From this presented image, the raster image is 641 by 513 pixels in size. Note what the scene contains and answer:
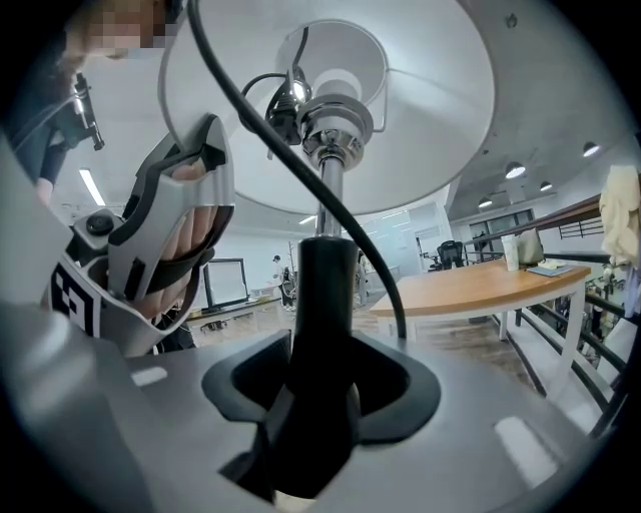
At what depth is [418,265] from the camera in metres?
4.01

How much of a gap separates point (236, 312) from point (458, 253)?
3714 mm

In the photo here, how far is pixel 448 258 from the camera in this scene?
99.48 inches

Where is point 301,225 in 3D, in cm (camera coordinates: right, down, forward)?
(-79.9, -123.2, 603.8)

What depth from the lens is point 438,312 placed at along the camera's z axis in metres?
0.47

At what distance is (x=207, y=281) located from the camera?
1.11 metres

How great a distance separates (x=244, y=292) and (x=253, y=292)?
11.302 ft

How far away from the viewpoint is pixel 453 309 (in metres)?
0.44

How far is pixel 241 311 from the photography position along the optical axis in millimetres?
1294

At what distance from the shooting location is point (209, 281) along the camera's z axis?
112.6 cm

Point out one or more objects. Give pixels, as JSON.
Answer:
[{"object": "chrome socket", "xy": [336, 125]}]

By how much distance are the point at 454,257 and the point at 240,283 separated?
3605 millimetres

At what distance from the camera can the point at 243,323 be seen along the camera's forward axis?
3278 millimetres

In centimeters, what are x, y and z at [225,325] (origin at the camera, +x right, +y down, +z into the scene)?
(-232.5, 167.2, 314.2)

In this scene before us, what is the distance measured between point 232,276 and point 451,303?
1605 mm
